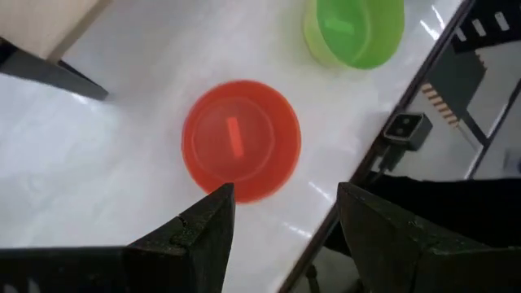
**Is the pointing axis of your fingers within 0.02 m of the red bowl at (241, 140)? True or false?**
false

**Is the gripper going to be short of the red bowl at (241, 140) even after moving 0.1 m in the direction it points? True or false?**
true

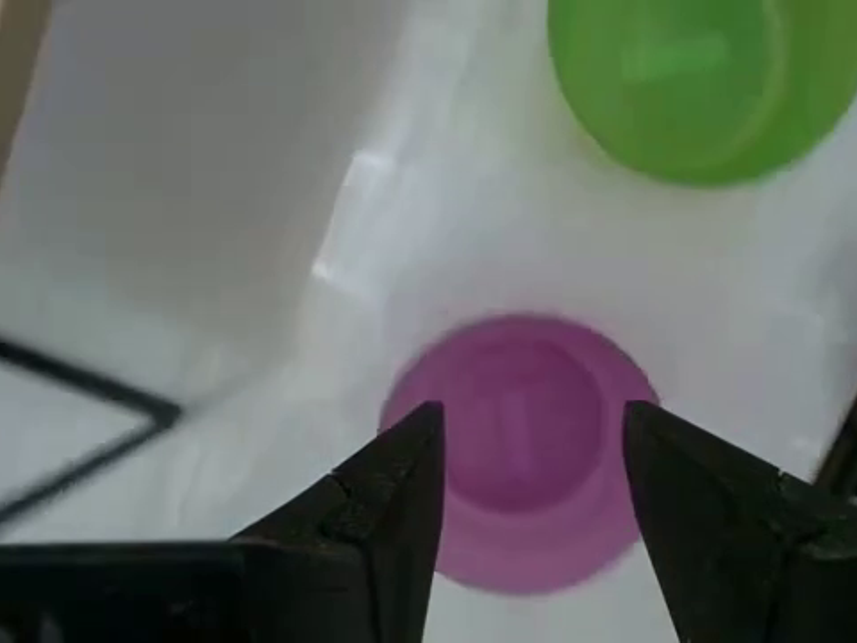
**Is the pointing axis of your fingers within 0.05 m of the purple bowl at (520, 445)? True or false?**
false

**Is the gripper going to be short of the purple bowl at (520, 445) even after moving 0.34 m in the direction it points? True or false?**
false

